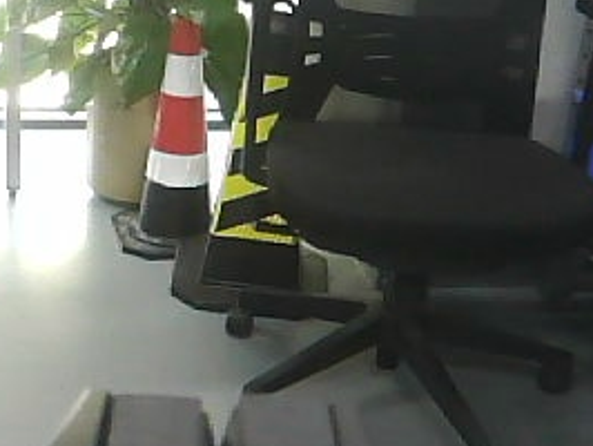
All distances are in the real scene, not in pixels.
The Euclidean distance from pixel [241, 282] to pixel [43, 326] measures 1.3 ft.
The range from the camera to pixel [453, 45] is 6.3 ft.
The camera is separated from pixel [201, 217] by 7.9 ft.
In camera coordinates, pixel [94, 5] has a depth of 8.2 ft.
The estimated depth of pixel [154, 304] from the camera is 7.0 ft.
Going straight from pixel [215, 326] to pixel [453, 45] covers 2.2 ft.
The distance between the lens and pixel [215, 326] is 6.8 ft.
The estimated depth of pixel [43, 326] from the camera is 6.6 ft.
